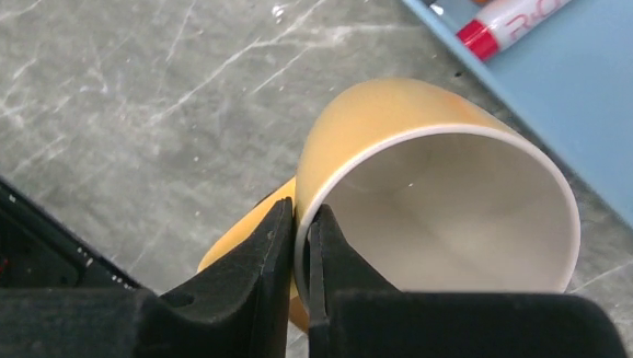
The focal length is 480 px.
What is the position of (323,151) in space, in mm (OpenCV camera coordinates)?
(2, -8, 140)

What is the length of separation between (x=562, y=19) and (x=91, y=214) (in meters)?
0.40

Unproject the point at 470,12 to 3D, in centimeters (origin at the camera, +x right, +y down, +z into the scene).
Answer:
(10.8, -11.7, 32.7)

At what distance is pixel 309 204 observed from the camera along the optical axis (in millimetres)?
123

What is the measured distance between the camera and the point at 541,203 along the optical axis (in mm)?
142

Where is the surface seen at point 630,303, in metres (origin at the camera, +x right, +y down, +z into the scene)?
(0.232, 0.092, 0.352)

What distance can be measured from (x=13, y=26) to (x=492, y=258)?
409mm

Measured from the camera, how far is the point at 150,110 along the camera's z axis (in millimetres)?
378

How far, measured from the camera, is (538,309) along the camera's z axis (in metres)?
0.03

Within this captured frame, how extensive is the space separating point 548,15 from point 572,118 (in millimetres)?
77

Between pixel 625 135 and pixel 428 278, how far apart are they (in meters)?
0.24

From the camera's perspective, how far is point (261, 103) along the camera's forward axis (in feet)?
1.20

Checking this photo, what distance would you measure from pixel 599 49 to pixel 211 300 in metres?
0.34

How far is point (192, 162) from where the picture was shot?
1.251 feet

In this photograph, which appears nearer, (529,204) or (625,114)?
(529,204)

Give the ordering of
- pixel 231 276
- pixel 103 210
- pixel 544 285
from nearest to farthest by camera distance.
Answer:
pixel 231 276
pixel 544 285
pixel 103 210

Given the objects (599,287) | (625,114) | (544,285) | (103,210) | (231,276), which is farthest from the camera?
(103,210)

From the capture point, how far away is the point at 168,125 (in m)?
0.38

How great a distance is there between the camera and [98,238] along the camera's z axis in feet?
1.33

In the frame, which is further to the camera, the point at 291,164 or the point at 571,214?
the point at 291,164

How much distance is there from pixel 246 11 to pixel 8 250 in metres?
0.29

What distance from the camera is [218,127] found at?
37.3cm
